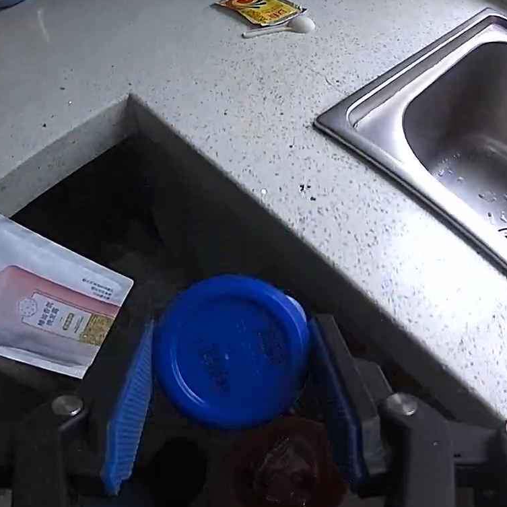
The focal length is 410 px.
Which direction in the image, down or up, should the round blue lid at pixel x=230, y=349 be moved toward the red bin at pixel x=287, y=482? Down
The red bin at pixel x=287, y=482 stays put; to reach it, must the round blue lid at pixel x=230, y=349 move farther from the camera or closer to it? Farther
Is the round blue lid at pixel x=230, y=349 too wide for gripper fingers that max out at 2 cm? Write 1 for yes and 0 for no. 1
